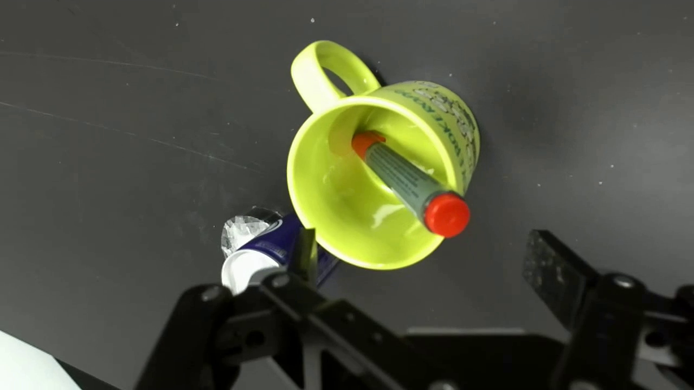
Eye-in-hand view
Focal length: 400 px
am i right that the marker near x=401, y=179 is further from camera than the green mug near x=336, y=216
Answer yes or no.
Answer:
no
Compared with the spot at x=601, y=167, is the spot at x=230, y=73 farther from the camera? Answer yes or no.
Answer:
yes
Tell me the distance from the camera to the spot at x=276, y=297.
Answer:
about 10.7 centimetres
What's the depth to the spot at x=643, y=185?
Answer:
about 22.4 centimetres
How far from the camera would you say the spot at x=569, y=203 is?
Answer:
about 24.3 centimetres
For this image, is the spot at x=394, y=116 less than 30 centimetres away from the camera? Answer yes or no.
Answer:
yes
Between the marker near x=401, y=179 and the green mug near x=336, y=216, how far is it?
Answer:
about 5.6 centimetres
